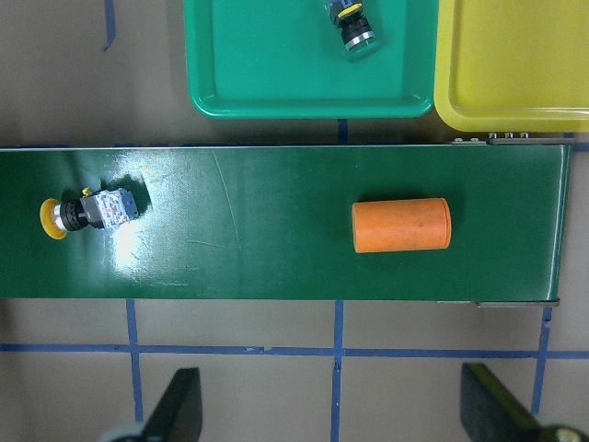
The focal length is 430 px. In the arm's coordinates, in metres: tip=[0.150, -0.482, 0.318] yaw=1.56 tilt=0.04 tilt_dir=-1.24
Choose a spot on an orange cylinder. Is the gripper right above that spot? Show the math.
Orange cylinder: pixel (403, 225)
Where the gripper would land: (320, 247)
Error right in the picture ≈ 0.074 m
Error up in the picture ≈ 0.024 m
Picture right, in the arm's axes = (cos(yaw), sin(yaw)) = (cos(1.56), sin(1.56)) = (0.011, 1.000)
Picture up, in the arm's axes = (-sin(yaw), cos(yaw)) = (-1.000, 0.011)
Move = error right × picture right + error up × picture up = 0.074 × (0.011, 1.000) + 0.024 × (-1.000, 0.011) = (-0.023, 0.074) m
Goal = tip + move = (0.150, -0.482) + (-0.023, 0.074) = (0.127, -0.408) m
Length of the move = √((-0.023)² + 0.074²) = 0.077 m
Lined up (within 0.02 m)? 0.077 ≥ 0.02, so no
